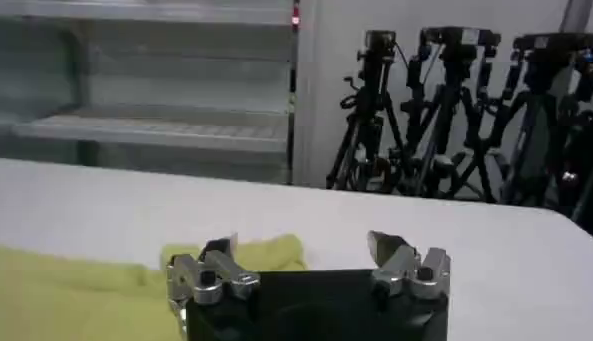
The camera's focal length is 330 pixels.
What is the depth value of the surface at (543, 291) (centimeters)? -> 32 cm from the camera.
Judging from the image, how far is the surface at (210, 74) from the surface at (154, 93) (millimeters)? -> 259 mm
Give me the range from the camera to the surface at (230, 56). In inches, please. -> It's roughly 51 in from the lens.
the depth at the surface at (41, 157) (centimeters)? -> About 121 cm.
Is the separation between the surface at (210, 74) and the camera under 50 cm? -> No
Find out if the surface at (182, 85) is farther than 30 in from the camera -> Yes
